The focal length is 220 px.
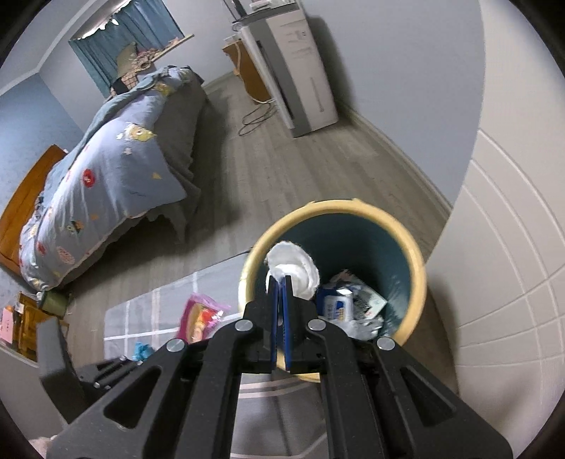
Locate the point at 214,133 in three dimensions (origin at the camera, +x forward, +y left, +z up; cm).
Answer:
(131.5, 43.6, 65.9)

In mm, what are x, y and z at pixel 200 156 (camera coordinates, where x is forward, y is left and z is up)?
(1195, 477, 451)

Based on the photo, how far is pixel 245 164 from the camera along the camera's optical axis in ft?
3.15

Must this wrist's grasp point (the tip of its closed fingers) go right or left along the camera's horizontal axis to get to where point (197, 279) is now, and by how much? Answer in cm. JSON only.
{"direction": "left", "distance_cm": 16.1}

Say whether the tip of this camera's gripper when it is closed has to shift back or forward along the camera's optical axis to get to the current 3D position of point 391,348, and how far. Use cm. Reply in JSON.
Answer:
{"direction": "back", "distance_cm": 6.7}

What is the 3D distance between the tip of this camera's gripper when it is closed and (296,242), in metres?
0.24

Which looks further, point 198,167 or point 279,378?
point 198,167

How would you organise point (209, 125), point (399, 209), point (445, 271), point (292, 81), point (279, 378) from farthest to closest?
point (209, 125) > point (292, 81) > point (399, 209) > point (445, 271) > point (279, 378)

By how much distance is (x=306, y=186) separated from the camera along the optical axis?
0.75m

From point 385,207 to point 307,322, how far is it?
0.60m

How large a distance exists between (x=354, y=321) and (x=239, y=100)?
71.08 inches

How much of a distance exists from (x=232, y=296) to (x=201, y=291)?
0.07 m

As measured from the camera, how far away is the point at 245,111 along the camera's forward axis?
1.35 metres

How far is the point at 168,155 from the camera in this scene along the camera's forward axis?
772mm

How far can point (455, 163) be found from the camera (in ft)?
1.15

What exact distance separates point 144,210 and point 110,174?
19.4 centimetres

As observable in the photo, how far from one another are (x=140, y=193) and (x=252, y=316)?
73.4 cm

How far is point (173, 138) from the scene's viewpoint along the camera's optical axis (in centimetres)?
88.7

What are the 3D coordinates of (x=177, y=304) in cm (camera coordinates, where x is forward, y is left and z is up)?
(38.6, 20.4, -14.6)

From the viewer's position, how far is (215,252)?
737 millimetres

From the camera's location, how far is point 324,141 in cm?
85.2

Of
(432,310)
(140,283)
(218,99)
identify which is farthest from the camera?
(218,99)

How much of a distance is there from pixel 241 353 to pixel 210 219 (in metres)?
0.82

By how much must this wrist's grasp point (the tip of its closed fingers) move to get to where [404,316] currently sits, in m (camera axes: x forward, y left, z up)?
(0.088, -0.151, -0.066)

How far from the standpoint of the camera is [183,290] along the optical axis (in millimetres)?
397

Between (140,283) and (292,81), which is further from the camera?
(140,283)
